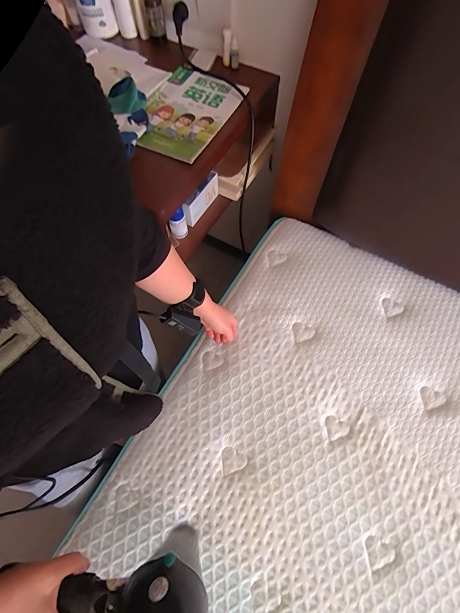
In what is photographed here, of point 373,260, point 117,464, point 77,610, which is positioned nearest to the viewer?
point 77,610

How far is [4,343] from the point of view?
21.2cm

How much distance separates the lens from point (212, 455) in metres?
0.603

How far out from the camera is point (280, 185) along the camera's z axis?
835 millimetres

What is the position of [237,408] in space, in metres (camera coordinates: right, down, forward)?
(0.016, 0.208, 0.644)

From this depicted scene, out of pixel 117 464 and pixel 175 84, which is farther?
pixel 175 84

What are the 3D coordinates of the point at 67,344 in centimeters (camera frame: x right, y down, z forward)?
(-12.6, 3.0, 24.7)

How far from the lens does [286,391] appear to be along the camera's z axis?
2.163ft

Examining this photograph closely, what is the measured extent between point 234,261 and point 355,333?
0.841 meters

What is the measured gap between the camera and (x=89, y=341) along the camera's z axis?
0.265 m

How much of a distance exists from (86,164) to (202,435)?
0.525 metres

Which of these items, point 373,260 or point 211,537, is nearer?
point 211,537

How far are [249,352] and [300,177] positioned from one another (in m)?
0.424

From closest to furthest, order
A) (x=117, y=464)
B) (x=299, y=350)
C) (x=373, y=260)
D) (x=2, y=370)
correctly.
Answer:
(x=2, y=370) → (x=117, y=464) → (x=299, y=350) → (x=373, y=260)

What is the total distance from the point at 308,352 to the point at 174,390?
0.978 feet

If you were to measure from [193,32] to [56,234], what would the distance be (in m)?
0.843

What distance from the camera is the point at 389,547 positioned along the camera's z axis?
54.3 centimetres

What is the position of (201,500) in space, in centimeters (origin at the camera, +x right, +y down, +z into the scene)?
(-5.2, 35.4, 57.1)

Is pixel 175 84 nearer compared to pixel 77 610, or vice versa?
pixel 77 610

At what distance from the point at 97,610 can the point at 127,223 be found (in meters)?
0.370

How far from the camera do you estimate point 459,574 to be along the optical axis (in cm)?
52.6

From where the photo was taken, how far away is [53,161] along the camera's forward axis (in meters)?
0.221

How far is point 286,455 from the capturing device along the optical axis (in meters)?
0.602
